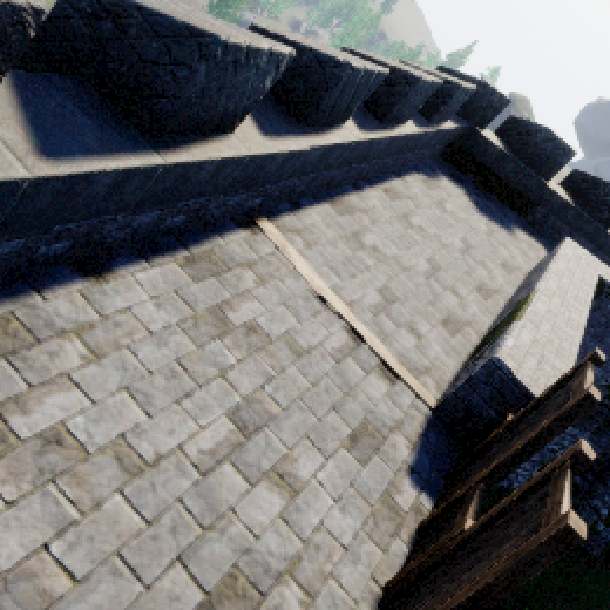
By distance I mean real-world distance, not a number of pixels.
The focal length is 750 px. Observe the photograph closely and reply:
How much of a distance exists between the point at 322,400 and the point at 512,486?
1569 cm

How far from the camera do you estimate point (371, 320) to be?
882 centimetres

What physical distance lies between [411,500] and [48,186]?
410cm

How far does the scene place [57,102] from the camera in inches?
212

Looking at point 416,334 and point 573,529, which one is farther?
point 416,334

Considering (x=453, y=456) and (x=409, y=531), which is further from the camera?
(x=453, y=456)

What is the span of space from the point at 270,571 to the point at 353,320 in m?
3.65

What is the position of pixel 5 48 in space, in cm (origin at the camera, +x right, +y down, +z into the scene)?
(-149, -131, 397)

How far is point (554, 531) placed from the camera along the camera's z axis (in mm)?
3933

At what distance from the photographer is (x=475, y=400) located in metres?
7.96

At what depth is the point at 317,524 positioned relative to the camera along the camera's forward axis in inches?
230

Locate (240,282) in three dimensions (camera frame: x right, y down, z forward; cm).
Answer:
(-59, -23, 748)

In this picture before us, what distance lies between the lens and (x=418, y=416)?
8.01 metres

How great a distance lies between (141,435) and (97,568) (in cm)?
105

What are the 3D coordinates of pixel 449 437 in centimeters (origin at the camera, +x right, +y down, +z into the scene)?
(159, 142, 808)

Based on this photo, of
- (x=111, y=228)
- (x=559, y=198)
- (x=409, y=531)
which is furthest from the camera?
(x=559, y=198)

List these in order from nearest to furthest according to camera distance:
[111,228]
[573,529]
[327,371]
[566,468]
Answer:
[573,529] → [566,468] → [111,228] → [327,371]

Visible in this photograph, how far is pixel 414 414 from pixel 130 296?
131 inches

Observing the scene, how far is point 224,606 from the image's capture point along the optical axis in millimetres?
4822

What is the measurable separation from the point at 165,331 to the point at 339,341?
2.30 m

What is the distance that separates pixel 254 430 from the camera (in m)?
6.14

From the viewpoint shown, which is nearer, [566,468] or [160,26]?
[566,468]

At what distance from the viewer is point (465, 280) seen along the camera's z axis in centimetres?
1213
